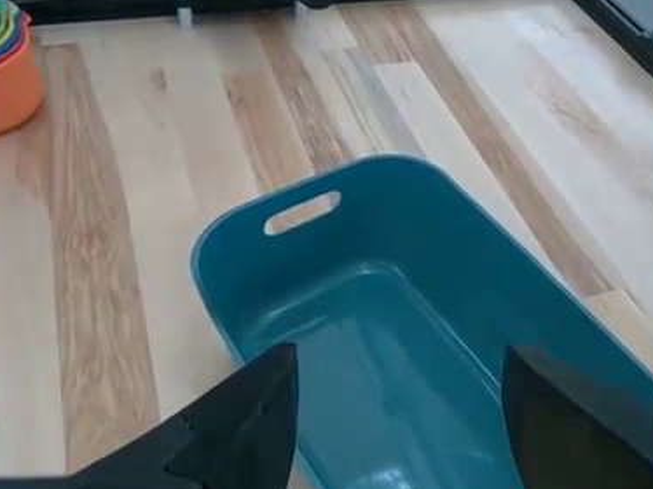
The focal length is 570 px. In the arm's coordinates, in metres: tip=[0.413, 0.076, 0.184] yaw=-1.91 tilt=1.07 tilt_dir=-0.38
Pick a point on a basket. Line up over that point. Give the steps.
Basket: pixel (414, 365)
Spot straight below the gripper: below the picture
Offset right in the picture ≈ 0.039 m
Offset up in the picture ≈ 0.113 m
Picture right, in the arm's axes = (cos(yaw), sin(yaw)) = (cos(-1.91), sin(-1.91)) = (-0.333, -0.943)
Picture up, in the arm's axes = (-sin(yaw), cos(yaw)) = (0.943, -0.333)
Move = offset right × picture right + offset up × picture up = 0.039 × (-0.333, -0.943) + 0.113 × (0.943, -0.333) = (0.094, -0.074) m
Goal = tip + move = (0.413, 0.076) + (0.094, -0.074) = (0.507, 0.002) m
Length of the move = √(0.094² + (-0.074)²) = 0.120 m
Lined up to begin with (within 0.02 m)? 0.120 ≥ 0.02, so no
